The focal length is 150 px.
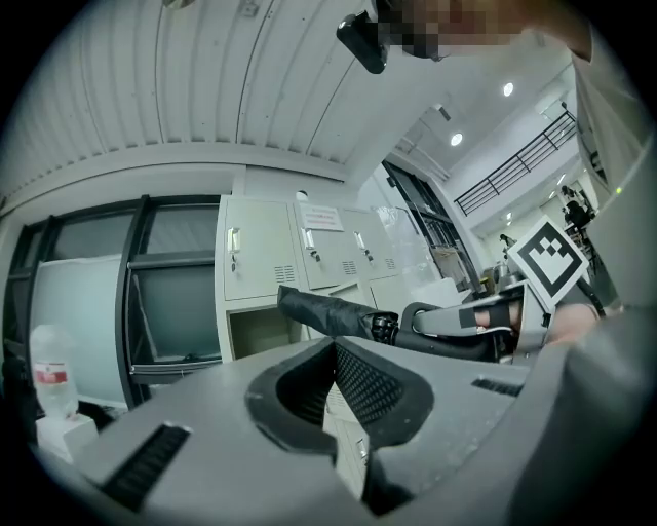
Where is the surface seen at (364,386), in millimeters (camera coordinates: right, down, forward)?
(20, 70, 73)

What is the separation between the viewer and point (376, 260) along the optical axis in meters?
0.79

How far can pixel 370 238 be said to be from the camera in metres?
0.84

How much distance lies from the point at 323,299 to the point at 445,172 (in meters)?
7.16

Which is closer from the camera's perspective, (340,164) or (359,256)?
(359,256)

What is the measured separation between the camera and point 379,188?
2107mm

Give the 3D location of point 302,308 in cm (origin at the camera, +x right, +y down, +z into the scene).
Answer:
(-4.9, 8.5, 27.4)

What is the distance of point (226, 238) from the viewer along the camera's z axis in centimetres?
50.0

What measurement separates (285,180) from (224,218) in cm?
104.3

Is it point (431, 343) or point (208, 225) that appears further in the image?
point (208, 225)

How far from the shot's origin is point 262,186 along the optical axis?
3.966ft

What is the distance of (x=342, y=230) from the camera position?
2.508 feet

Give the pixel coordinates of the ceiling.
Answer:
(205,83)

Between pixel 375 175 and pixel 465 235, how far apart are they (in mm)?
4106

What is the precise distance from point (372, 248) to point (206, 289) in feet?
4.01

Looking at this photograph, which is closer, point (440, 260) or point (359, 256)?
point (359, 256)

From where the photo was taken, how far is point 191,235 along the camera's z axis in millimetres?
1134

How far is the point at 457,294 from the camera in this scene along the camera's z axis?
991 mm
